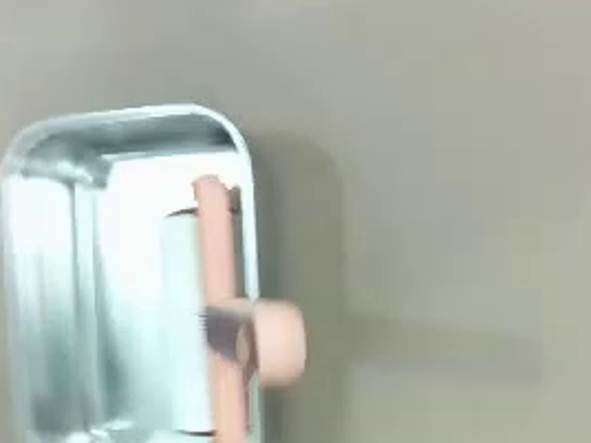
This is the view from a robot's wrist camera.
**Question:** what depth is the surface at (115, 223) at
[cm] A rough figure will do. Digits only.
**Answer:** 42

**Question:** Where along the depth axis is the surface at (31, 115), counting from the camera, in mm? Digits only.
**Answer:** 434

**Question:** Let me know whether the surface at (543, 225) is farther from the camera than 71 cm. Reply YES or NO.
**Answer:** NO

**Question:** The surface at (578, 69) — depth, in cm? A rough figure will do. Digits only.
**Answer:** 35

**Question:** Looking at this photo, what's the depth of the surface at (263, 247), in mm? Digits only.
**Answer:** 394

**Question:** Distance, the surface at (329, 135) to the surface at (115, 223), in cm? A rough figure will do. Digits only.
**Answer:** 12

